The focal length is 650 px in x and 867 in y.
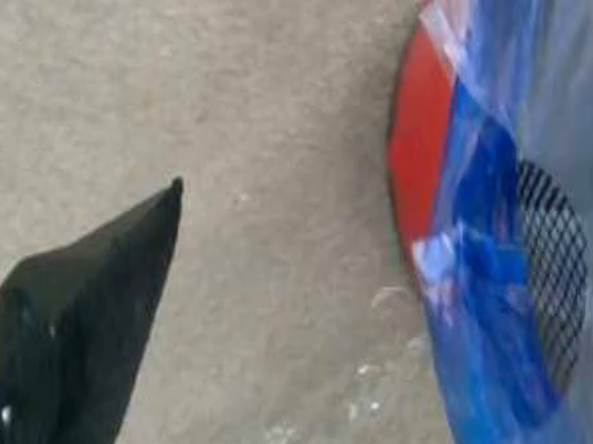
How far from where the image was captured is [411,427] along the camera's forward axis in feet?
1.087

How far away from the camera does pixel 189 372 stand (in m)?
0.317

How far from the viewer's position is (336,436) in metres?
0.327

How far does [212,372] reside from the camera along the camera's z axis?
0.318m

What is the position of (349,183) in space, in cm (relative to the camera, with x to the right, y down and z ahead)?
(2.8, -1.5, 32.2)

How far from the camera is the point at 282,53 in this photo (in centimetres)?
31.6

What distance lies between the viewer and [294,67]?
31.6 cm

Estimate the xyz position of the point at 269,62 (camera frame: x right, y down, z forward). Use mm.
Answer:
(-12, -58, 315)

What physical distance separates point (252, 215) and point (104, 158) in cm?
7.0

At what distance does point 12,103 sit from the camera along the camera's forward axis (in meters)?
0.303

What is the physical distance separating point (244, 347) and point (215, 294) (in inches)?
0.94

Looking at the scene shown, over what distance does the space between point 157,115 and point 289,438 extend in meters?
0.134

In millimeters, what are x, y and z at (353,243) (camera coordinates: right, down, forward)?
(30, 8, 323)

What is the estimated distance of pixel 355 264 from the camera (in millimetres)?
324

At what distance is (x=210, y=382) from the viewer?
319 mm

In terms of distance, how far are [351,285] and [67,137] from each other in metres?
0.142
